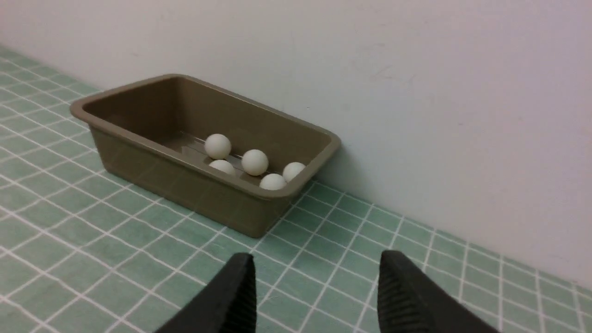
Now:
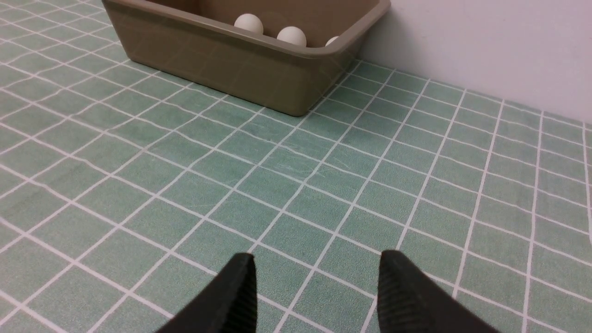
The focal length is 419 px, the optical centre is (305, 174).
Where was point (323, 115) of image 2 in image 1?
[278, 237]
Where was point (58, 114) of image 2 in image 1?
[35, 227]
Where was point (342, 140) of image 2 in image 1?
[293, 265]
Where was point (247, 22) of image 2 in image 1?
[217, 143]
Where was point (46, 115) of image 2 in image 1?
[24, 227]
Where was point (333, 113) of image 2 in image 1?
[287, 235]
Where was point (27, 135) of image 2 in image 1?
[4, 249]
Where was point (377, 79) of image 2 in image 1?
[328, 201]
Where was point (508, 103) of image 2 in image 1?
[439, 233]
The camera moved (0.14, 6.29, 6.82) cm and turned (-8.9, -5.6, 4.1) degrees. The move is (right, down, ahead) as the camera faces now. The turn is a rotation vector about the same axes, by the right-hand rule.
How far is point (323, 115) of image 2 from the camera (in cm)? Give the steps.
Match in image 1: (278, 237)
Lens distortion: small
Without the rotation = (278, 237) rotated by (8.9, 5.6, -4.1) degrees = (321, 172)
Disparity in y = 172 − 115 = 57 px
Pixels from centre = 172 − 174 = -2 px
Depth = (focal length × move down − pixels from centre × move ahead) / disparity = (419 × 6.29 − (-2) × 6.82) / 57 = (2635.51 − (-13.64)) / 57 = 2649.15 / 57 = 46.5 cm
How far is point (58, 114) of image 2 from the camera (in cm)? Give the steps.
Match in image 1: (35, 227)
Lens distortion: small
Without the rotation = (35, 227) rotated by (8.9, 5.6, -4.1) degrees = (94, 177)
Disparity in y = 177 − 114 = 63 px
Pixels from centre = 177 − 174 = 3 px
Depth = (focal length × move down − pixels from centre × move ahead) / disparity = (419 × 6.29 − 3 × 6.82) / 63 = (2635.51 − 20.46) / 63 = 2615.05 / 63 = 41.5 cm
